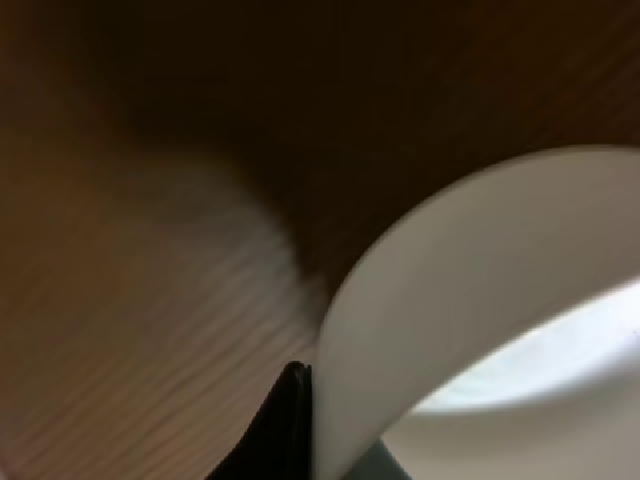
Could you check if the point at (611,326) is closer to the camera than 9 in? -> Yes.
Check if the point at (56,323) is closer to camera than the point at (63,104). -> No.
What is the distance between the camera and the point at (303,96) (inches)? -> 3.4
